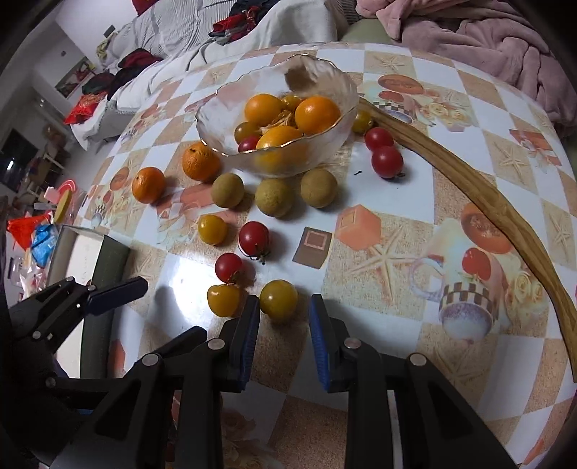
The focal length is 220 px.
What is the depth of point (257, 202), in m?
0.143
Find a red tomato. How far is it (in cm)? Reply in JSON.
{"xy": [377, 137], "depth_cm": 13.7}
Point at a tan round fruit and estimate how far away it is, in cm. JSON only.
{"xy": [227, 191], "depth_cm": 15.2}
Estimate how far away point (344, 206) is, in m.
0.144
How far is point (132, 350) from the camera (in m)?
0.153
